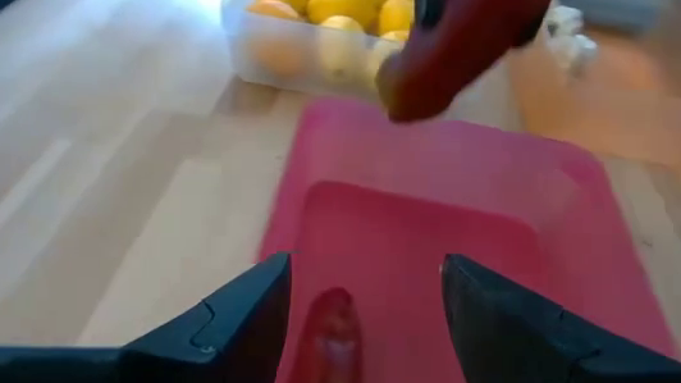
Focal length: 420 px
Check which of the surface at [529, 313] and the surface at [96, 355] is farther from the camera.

The surface at [529, 313]

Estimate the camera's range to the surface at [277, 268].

Roughly 9.5cm

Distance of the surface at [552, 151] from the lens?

Roughly 27.5cm

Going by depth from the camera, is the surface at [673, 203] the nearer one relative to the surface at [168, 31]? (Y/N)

Y

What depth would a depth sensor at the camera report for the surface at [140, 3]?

Roughly 43.5cm

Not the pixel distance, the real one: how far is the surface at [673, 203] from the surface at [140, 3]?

Roughly 53.7cm

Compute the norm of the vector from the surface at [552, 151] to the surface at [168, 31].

Roughly 36.1cm

